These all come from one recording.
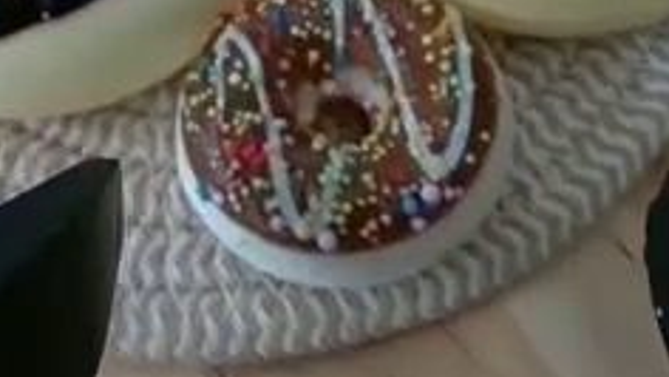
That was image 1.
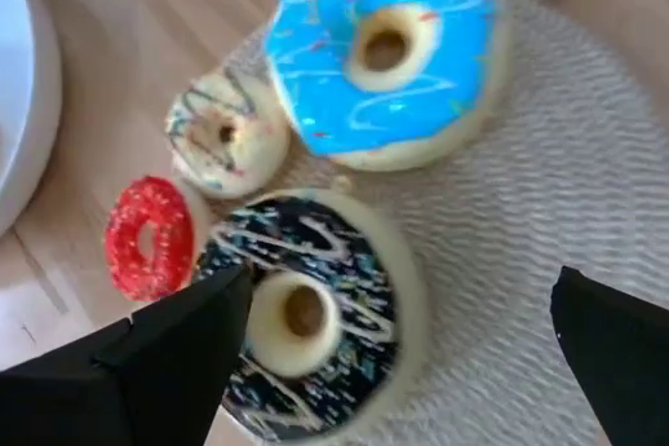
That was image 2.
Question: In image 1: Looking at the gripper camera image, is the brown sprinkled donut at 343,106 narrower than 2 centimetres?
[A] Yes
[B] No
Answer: B

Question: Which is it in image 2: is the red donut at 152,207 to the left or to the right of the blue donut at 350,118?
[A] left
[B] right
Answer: A

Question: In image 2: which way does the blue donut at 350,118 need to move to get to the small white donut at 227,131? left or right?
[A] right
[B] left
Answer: B

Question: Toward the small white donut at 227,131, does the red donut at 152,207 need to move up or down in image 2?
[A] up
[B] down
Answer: A

